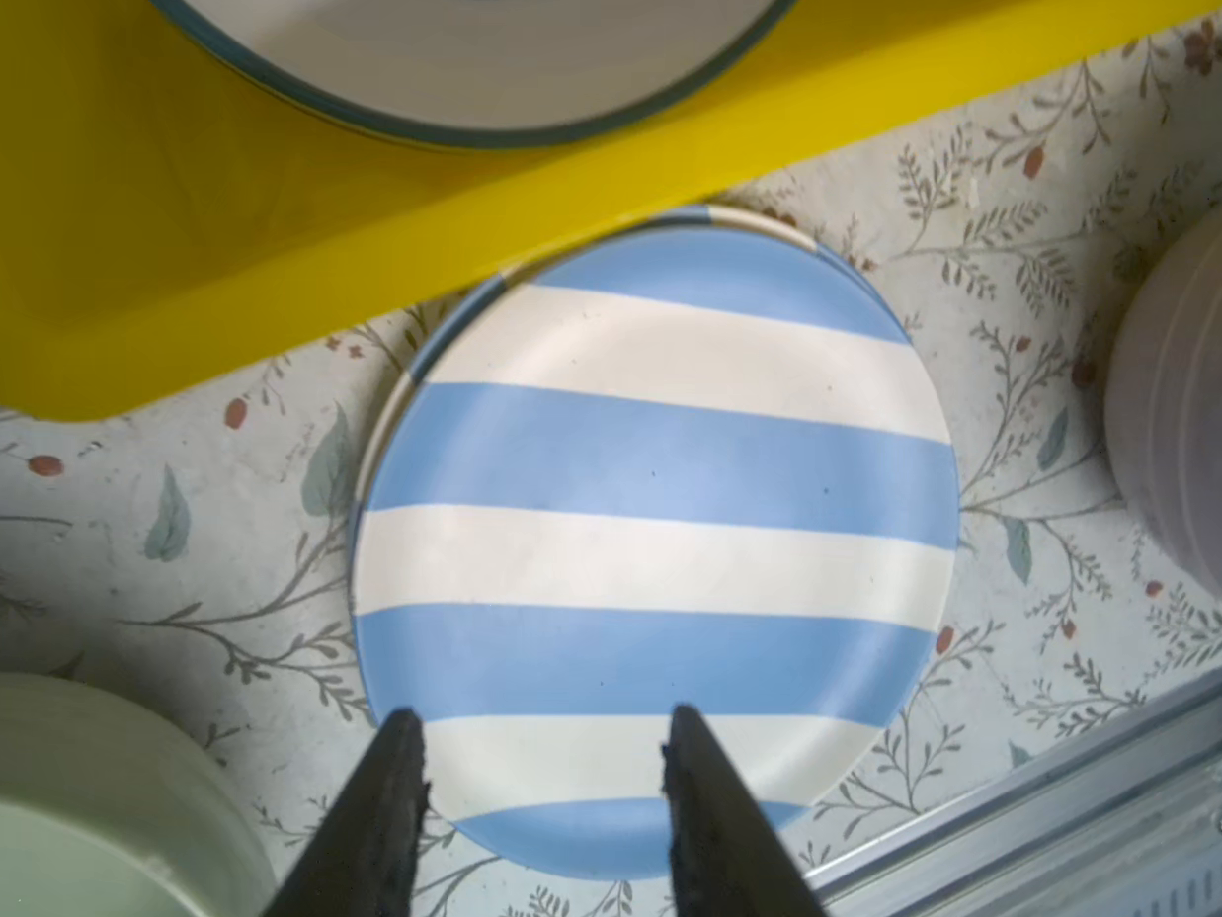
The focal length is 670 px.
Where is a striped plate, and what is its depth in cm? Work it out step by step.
Position in the image: (659, 478)
Edges: (361, 658), (948, 437)
Size in pixels = √((948 - 361)² + (658 - 437)²) = 627 px
Actual size ≈ 20.0 cm
Depth = focal length · actual size / size in pixels = 670 · 20.0 / 627 = 21.4 cm
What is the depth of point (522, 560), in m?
0.206
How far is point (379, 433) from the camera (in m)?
0.186
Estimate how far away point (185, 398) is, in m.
0.184
